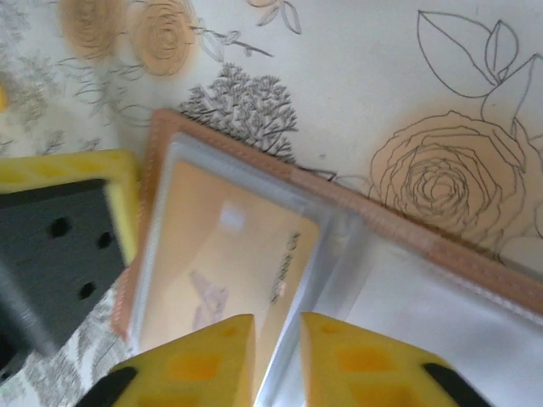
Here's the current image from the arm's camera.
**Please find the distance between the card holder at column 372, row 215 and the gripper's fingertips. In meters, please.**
It measures 0.042 m.

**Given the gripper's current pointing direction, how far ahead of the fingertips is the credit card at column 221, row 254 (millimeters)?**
That'd be 33 mm.

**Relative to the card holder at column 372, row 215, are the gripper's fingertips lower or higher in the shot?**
The gripper's fingertips are lower in the shot.

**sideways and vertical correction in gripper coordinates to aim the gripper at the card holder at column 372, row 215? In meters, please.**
Go 0.027 m right and 0.029 m up.

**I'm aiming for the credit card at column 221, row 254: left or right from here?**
Looks like left.

